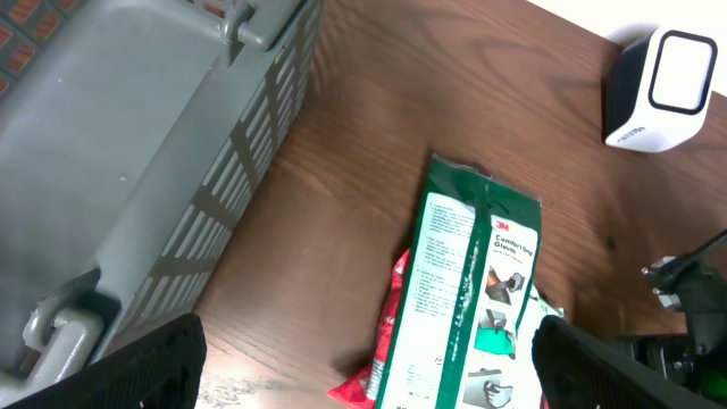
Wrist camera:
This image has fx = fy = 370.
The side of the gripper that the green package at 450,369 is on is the right.
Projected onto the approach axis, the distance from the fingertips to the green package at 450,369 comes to 16 centimeters.
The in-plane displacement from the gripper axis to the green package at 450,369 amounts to 8 centimeters right and 21 centimeters down.
